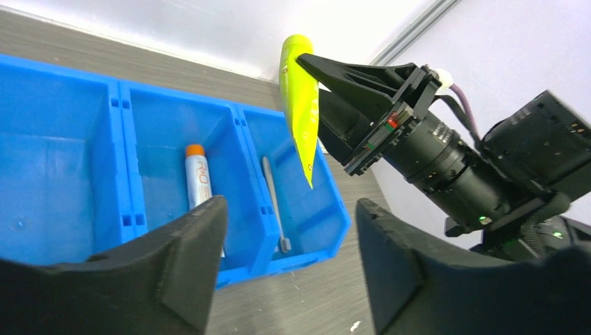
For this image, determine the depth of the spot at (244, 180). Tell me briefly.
The depth is 399 mm.
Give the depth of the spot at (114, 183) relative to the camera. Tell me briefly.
The camera is 285 mm from the spot at (114, 183).
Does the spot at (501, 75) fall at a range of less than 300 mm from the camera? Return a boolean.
False
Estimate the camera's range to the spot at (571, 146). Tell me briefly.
Maybe 205 mm.
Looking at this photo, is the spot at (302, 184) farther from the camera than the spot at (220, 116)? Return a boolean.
True
